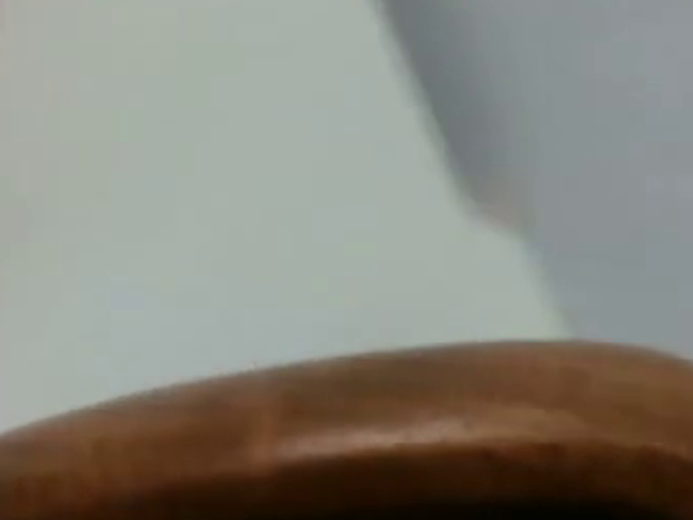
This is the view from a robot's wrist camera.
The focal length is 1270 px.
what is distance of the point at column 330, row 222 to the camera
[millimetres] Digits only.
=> 504
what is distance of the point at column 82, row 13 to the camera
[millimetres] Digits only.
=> 404
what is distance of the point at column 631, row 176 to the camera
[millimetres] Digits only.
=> 532
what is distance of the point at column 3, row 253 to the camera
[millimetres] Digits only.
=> 380
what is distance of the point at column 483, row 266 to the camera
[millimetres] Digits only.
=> 592
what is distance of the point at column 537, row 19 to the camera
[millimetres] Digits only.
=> 508
